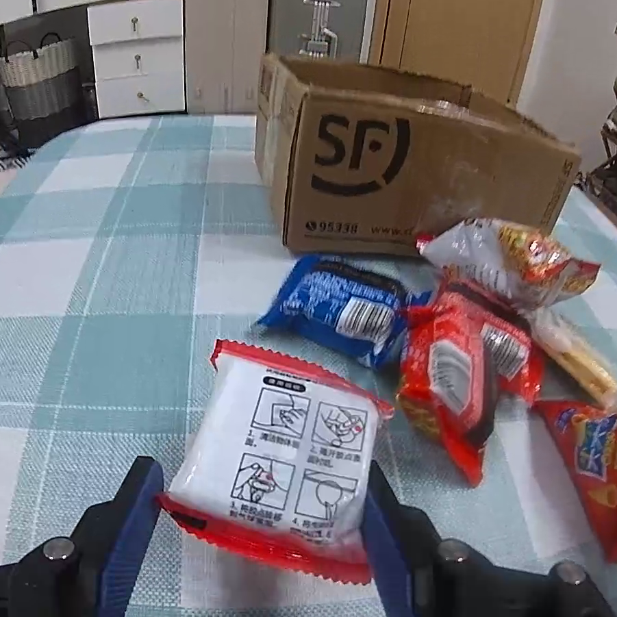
Operator: With a dark bar growing down from the image's top, would the red packet near (x=464, y=377) stay uncovered longer than the open cardboard box marked SF?
Robot: yes
Operator: Does moving the white-and-orange noodle bag near (x=509, y=257) to the image centre require increasing its x-coordinate?
Robot: no
